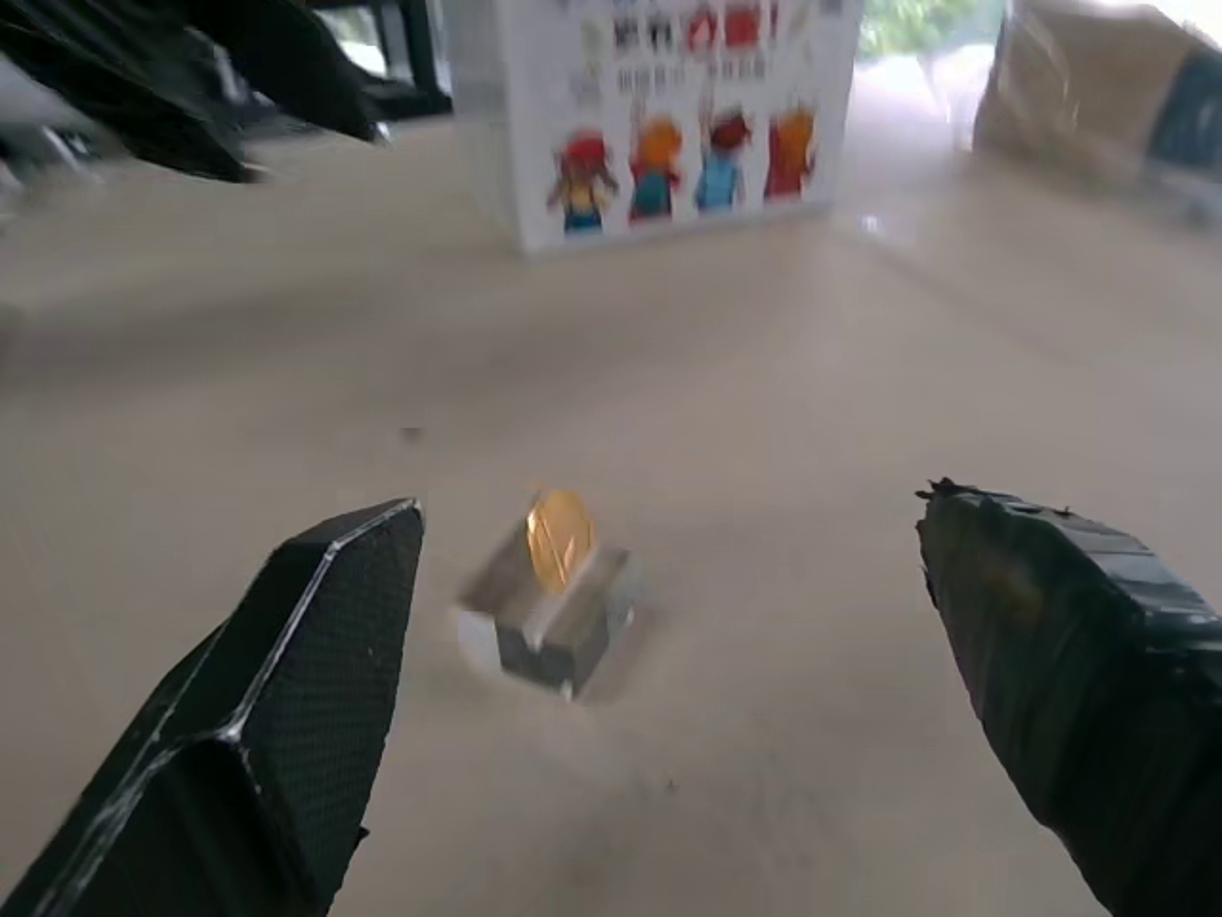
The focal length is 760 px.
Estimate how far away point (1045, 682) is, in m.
0.073
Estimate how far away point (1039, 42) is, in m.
0.434
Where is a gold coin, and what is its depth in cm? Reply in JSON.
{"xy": [558, 520], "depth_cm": 17.3}
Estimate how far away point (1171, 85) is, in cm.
37.4
